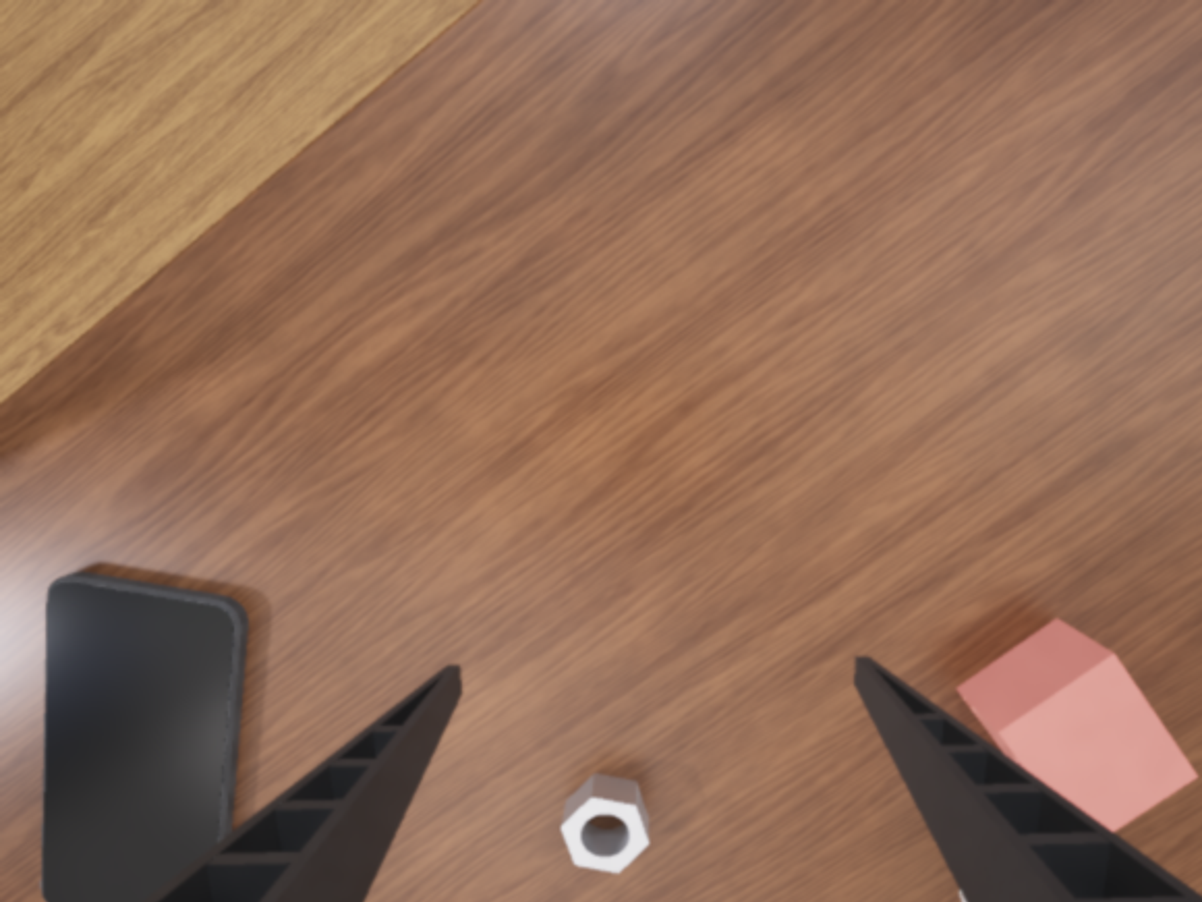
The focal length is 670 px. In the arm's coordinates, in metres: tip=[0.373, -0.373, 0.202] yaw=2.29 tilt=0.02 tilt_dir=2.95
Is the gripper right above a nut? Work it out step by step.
Nut: pixel (597, 840)
Spot straight below the gripper: (652, 536)
Gap right in the picture ≈ -0.026 m
Gap up in the picture ≈ -0.133 m
Picture right, in the arm's axes = (cos(yaw), sin(yaw)) = (cos(2.29), sin(2.29)) = (-0.659, 0.752)
Picture up, in the arm's axes = (-sin(yaw), cos(yaw)) = (-0.752, -0.659)
Move = gap right * picture right + gap up * picture up = -0.026 * (-0.659, 0.752) + (-0.133) * (-0.752, -0.659) = (0.117, 0.068) m
New position = tip + move = (0.373, -0.373) + (0.117, 0.068) = (0.490, -0.305) m
Distance to move = sqrt(0.117^2 + 0.068^2) = 0.135 m
Lined up (within 0.02 m)? 0.135 >= 0.02, so no
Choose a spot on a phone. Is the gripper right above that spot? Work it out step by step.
Phone: pixel (135, 737)
Spot straight below the gripper: (652, 536)
Gap right in the picture ≈ -0.210 m
Gap up in the picture ≈ -0.078 m
Picture right, in the arm's axes = (cos(yaw), sin(yaw)) = (cos(2.29), sin(2.29)) = (-0.659, 0.752)
Picture up, in the arm's axes = (-sin(yaw), cos(yaw)) = (-0.752, -0.659)
Move = gap right * picture right + gap up * picture up = -0.210 * (-0.659, 0.752) + (-0.078) * (-0.752, -0.659) = (0.197, -0.107) m
New position = tip + move = (0.373, -0.373) + (0.197, -0.107) = (0.570, -0.480) m
Distance to move = sqrt(0.197^2 + (-0.107)^2) = 0.224 m
Lined up (within 0.02 m)? 0.224 >= 0.02, so no
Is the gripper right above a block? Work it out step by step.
Block: pixel (1078, 724)
Spot straight below the gripper: (652, 536)
Gap right in the picture ≈ 0.160 m
Gap up in the picture ≈ -0.068 m
Picture right, in the arm's axes = (cos(yaw), sin(yaw)) = (cos(2.29), sin(2.29)) = (-0.659, 0.752)
Picture up, in the arm's axes = (-sin(yaw), cos(yaw)) = (-0.752, -0.659)
Move = gap right * picture right + gap up * picture up = 0.160 * (-0.659, 0.752) + (-0.068) * (-0.752, -0.659) = (-0.054, 0.165) m
New position = tip + move = (0.373, -0.373) + (-0.054, 0.165) = (0.319, -0.208) m
Distance to move = sqrt((-0.054)^2 + 0.165^2) = 0.174 m
Lined up (within 0.02 m)? 0.174 >= 0.02, so no
